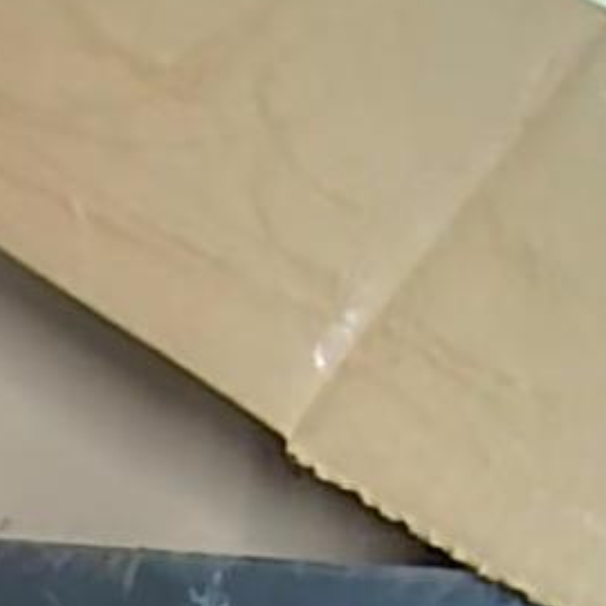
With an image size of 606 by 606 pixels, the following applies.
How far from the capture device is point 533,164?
0.23 m

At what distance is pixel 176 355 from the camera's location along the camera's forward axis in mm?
210

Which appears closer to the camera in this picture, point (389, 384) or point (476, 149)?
point (389, 384)

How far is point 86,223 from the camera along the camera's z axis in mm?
220

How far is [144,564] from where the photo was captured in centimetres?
19.5

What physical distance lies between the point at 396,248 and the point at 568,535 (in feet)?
0.18

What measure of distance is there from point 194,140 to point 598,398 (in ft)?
0.26

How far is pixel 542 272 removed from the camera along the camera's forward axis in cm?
22.1

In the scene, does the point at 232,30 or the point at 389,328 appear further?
the point at 232,30

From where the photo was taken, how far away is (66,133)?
22.7 cm

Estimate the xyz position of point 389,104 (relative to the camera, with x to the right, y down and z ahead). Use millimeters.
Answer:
(15, -34, 234)

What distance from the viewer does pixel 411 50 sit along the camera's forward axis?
0.24 metres

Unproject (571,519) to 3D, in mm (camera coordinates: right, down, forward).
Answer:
(39, 31, 196)

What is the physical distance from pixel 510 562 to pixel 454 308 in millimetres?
43

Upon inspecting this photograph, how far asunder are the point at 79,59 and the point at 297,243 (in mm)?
51

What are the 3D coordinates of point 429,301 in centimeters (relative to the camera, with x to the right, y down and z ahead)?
(2.0, 0.0, 21.6)

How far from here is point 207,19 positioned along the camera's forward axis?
0.24m

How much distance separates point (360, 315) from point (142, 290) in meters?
0.03

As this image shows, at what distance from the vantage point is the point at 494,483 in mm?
200

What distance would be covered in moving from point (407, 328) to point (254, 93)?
0.165ft

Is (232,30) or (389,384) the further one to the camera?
(232,30)
